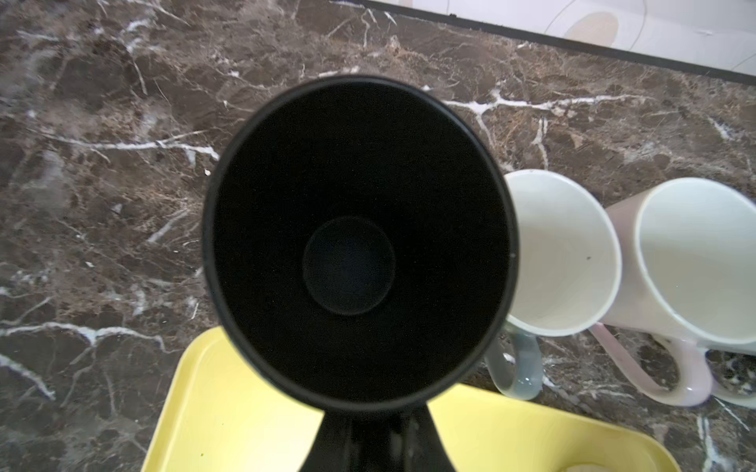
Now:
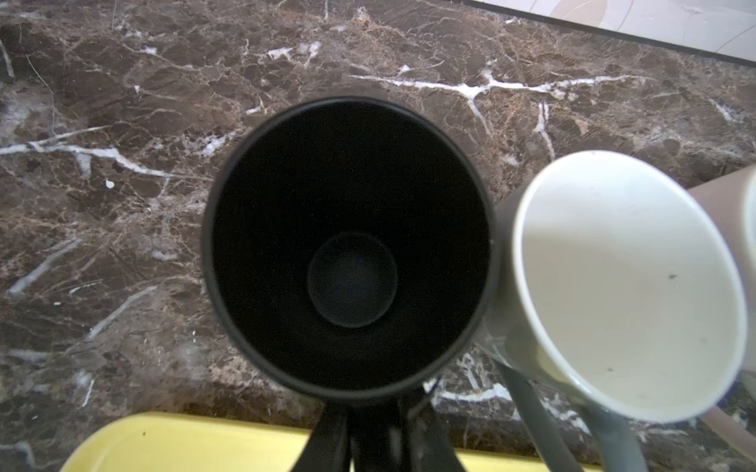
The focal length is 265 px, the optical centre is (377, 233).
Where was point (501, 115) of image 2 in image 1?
[504, 129]
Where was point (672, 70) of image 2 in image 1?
[674, 91]
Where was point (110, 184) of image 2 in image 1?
[207, 172]
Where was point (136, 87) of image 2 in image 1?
[224, 102]
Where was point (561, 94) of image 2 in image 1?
[561, 112]
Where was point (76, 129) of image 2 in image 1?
[186, 132]
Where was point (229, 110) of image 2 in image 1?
hidden
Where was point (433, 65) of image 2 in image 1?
[449, 86]
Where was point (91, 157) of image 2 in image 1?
[195, 153]
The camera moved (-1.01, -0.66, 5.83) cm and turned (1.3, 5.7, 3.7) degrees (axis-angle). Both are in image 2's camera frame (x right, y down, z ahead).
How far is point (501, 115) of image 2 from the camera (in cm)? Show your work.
Same point in image 1: (504, 129)
Lens distortion: small
Corrected for the turn = (504, 129) rotated by (-1.3, -5.7, -3.7) degrees = (466, 133)
Disparity in x = 466 − 501 = -35 px
Pixels from centre = 466 − 377 = 89 px
Depth = (focal length × move right − pixels from centre × move ahead) ÷ disparity = (265 × (-1.01) − 89 × 5.83) ÷ (-35) = (-267.65 − 518.87) ÷ (-35) = -786.52 ÷ (-35) = 22.5 cm
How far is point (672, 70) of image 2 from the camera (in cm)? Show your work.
Same point in image 1: (674, 91)
Lens distortion: small, but non-square pixels can throw off triangulation
Depth ≈ 26.1 cm
